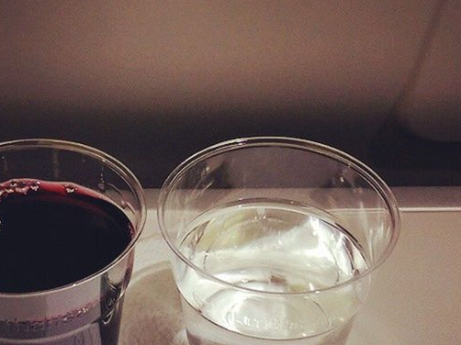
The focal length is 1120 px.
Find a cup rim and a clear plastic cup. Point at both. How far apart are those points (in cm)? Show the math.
Cup rim: at (287, 145), depth ~ 38.2 cm
Clear plastic cup: at (274, 267), depth ~ 39.0 cm
Gap in the image plane ~ 4.2 cm
Depth gap = 39.0 - 38.2 = 0.8 cm
Distance = sqrt(gap in the image plane**2 + depth gap**2) = sqrt(4.2**2 + 0.8**2) = 4.3 cm
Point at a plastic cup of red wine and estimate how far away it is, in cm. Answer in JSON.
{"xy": [33, 272], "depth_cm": 33.2}
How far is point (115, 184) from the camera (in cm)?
36.0
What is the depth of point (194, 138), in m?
0.457
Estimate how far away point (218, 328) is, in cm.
35.2
